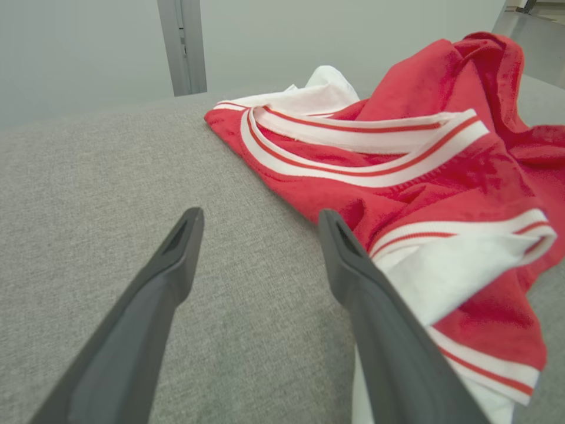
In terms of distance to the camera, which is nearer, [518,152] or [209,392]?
[209,392]

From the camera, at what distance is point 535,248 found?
11.6 cm

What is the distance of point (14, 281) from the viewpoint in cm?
13.9

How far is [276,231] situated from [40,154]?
0.217 metres

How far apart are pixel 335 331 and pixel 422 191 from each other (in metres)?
0.090

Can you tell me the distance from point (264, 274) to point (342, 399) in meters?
0.067

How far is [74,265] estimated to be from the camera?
0.150 metres

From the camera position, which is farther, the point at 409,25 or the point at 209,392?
the point at 409,25

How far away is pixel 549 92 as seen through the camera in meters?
0.443

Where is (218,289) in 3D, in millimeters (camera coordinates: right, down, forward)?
(-35, 42, 152)

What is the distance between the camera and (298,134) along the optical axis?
0.222 metres

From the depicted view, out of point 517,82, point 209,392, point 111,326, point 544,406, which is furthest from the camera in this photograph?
point 517,82

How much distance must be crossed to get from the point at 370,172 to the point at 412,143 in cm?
2.9

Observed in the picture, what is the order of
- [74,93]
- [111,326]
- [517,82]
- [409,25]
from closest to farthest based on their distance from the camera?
[111,326]
[517,82]
[74,93]
[409,25]

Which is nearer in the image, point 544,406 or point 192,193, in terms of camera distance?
point 544,406

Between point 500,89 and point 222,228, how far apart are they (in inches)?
10.16

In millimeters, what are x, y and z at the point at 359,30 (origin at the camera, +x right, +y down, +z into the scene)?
(189, -446, 705)

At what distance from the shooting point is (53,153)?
22.1 cm

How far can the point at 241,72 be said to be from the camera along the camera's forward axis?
63.0 cm

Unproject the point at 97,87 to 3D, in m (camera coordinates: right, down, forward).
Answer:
(-0.361, -0.245, 0.509)

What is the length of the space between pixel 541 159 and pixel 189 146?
0.293 meters

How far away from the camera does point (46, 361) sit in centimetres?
11.7

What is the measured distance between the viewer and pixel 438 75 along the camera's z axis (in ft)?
0.857
